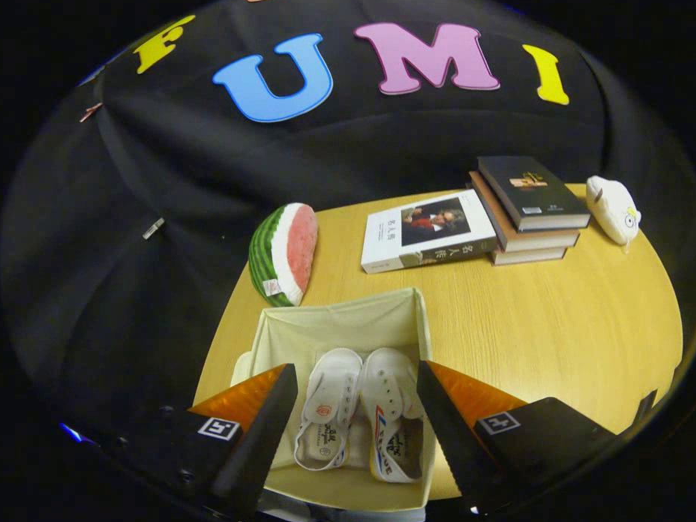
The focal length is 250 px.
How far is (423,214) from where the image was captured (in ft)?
1.661

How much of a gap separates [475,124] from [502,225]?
1.385 feet

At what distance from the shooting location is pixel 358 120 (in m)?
0.577

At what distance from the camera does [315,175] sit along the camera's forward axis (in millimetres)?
716

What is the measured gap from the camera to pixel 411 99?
0.512 m

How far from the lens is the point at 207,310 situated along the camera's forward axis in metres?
0.887

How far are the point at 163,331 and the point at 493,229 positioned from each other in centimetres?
107.2

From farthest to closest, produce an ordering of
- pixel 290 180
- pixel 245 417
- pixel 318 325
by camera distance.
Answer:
pixel 290 180
pixel 318 325
pixel 245 417

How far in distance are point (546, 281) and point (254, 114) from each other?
0.858 m

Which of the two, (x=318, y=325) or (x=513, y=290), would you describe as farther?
(x=513, y=290)

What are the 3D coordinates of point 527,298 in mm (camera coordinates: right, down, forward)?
(315, 73, 345)

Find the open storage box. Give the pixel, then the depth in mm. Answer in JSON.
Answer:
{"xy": [336, 325], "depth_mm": 295}

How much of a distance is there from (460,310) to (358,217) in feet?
1.321

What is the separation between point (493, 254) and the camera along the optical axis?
41.3 centimetres

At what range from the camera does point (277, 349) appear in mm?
298

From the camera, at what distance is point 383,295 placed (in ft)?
0.830

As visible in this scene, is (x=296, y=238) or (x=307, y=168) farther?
(x=307, y=168)

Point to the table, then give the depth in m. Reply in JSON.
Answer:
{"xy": [546, 328], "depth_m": 0.293}

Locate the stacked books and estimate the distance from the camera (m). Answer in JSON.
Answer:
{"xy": [529, 208], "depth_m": 0.334}

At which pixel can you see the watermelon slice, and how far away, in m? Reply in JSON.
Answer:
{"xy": [283, 252], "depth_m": 0.483}

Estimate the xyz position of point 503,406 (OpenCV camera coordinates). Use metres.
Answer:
(0.069, 0.074, 0.074)

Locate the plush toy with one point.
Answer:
(613, 208)
